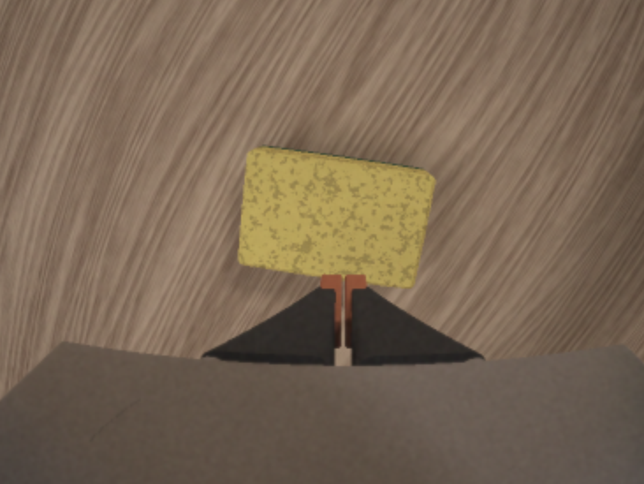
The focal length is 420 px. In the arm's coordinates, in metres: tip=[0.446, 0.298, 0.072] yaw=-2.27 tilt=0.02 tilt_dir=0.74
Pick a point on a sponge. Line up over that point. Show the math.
Sponge: at (333, 215)
Where the gripper would land: (346, 221)
Error right in the image ≈ -0.006 m
Error up in the image ≈ 0.003 m
Image right, in the arm's axes = (cos(yaw), sin(yaw)) = (cos(-2.27), sin(-2.27)) = (-0.644, -0.765)
Image up, in the arm's axes = (-sin(yaw), cos(yaw)) = (0.765, -0.644)
Move = error right × image right + error up × image up = -0.006 × (-0.644, -0.765) + 0.003 × (0.765, -0.644) = (0.006, 0.003) m
Goal = tip + move = (0.446, 0.298) + (0.006, 0.003) = (0.452, 0.301) m
Length of the move = √(0.006² + 0.003²) = 0.007 m
Lined up before the move (within 0.02 m)? 0.007 < 0.02, so yes
